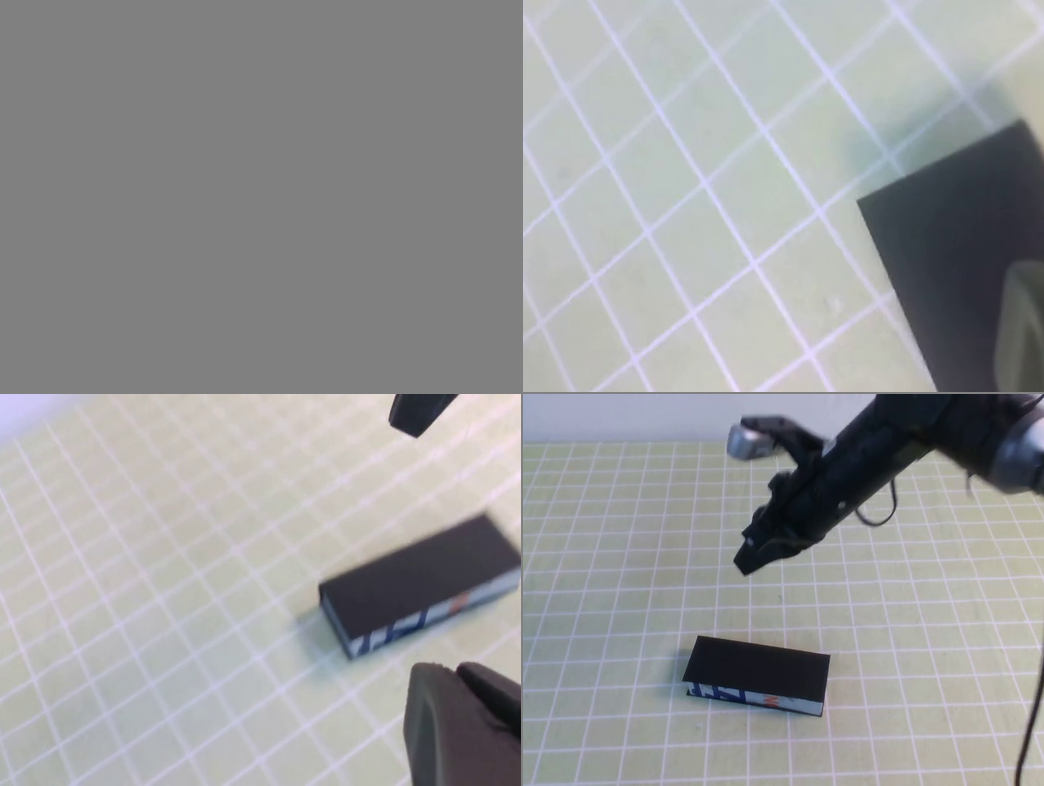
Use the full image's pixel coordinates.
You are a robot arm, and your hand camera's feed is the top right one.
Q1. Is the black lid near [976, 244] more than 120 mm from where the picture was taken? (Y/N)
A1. Y

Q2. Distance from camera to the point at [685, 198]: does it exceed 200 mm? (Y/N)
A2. Y

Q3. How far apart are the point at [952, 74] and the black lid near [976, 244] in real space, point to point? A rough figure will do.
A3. roughly 84 mm

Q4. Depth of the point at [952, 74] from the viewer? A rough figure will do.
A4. roughly 324 mm

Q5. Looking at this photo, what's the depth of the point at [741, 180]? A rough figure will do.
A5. roughly 362 mm

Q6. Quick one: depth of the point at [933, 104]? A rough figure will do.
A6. roughly 326 mm

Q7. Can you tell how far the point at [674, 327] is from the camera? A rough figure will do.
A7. roughly 369 mm

